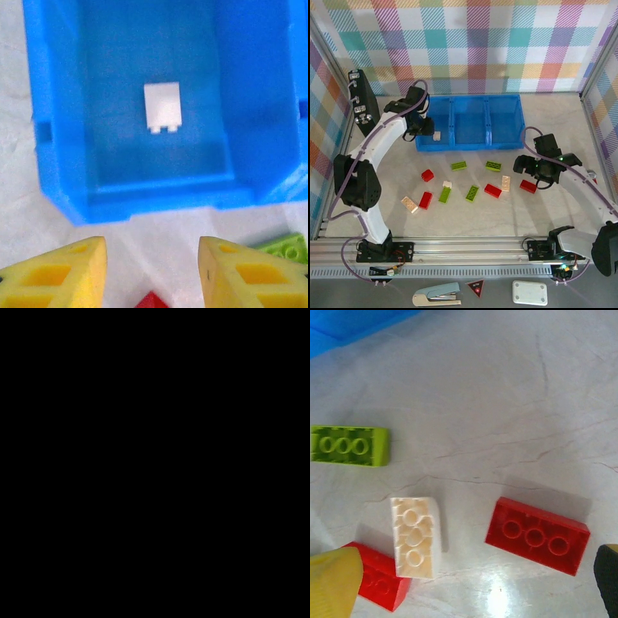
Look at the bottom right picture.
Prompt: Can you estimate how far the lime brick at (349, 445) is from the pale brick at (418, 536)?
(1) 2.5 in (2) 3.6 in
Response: 2

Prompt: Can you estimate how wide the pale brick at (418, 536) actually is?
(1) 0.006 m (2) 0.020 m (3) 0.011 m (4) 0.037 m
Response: 4

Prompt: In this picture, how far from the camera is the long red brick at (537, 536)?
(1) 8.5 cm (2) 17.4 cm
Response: 2

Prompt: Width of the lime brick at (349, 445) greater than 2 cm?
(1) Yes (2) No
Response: 1

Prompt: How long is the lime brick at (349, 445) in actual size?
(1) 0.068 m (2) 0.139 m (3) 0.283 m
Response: 1

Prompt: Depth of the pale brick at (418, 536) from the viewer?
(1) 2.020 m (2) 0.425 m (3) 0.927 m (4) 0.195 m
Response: 4

